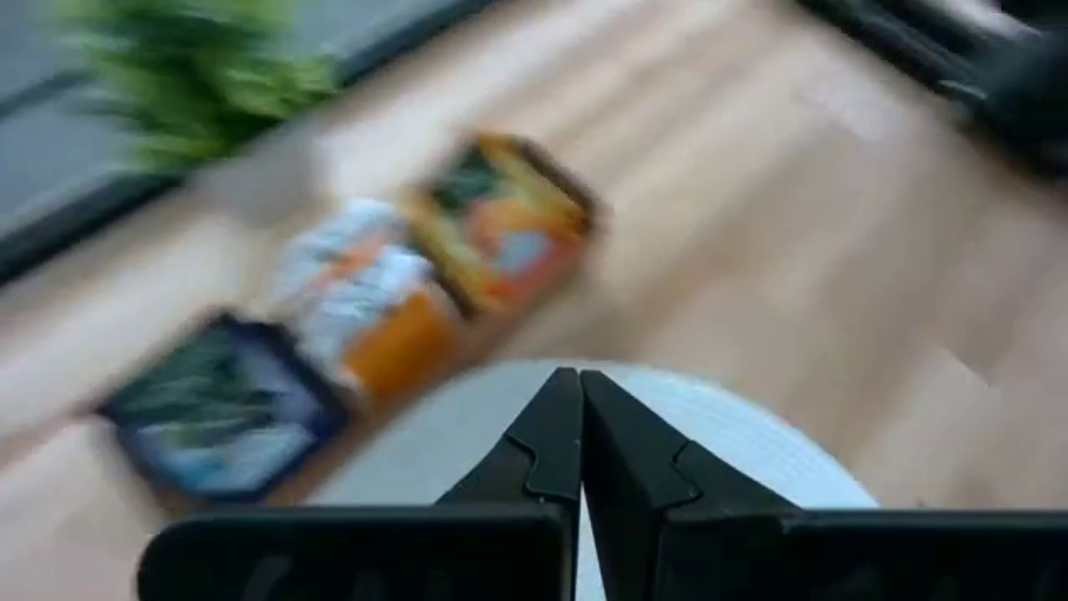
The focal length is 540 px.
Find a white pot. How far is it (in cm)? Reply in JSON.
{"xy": [261, 184], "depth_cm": 28.9}
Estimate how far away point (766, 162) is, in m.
0.408
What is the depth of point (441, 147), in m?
0.384
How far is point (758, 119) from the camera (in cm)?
42.7
